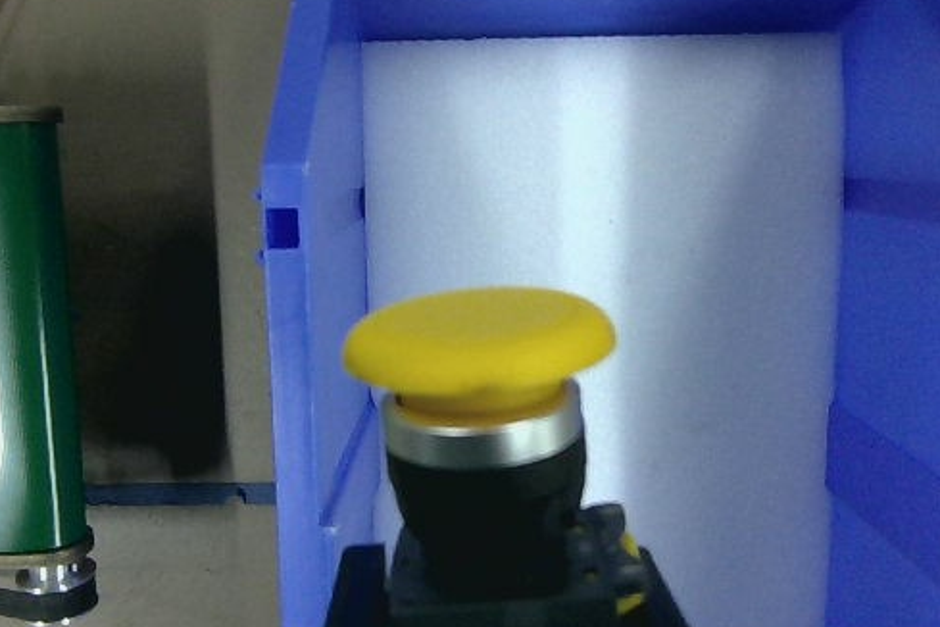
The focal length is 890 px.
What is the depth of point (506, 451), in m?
0.125
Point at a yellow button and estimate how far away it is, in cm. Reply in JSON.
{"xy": [477, 354], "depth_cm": 12.4}
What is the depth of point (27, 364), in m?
0.306
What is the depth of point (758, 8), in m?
0.305
